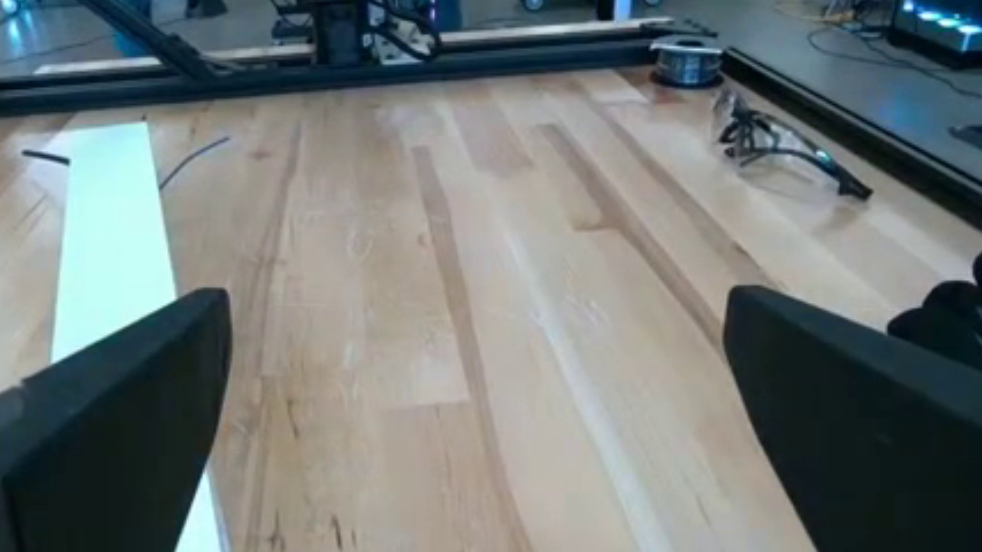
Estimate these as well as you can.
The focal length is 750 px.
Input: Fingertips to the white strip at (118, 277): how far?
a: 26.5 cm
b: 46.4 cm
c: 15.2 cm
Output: a
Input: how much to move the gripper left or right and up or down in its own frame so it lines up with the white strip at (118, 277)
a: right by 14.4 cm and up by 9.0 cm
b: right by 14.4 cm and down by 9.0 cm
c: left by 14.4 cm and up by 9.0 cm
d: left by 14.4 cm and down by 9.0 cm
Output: d
